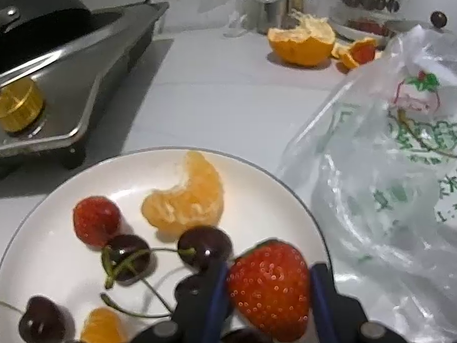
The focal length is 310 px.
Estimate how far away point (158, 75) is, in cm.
37.4
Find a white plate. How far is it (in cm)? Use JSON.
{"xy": [18, 233], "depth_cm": 14.0}
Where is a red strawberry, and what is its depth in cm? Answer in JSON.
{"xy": [272, 291], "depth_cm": 10.4}
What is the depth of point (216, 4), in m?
0.53
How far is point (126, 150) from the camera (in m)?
0.25
